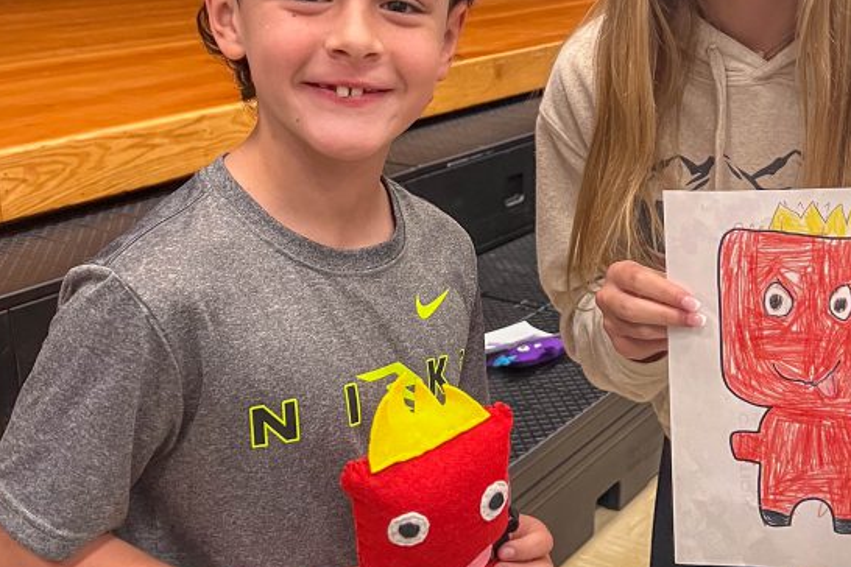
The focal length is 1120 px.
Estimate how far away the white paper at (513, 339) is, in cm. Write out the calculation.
Endpoints: (484, 350), (548, 332)
Actual span ≈ 12.6 cm
Apparent span = √((548 − 484)² + (350 − 332)²) = 66 px
Depth = focal length × actual span ÷ apparent span = 1120 × 12.6 ÷ 66 = 213.8 cm
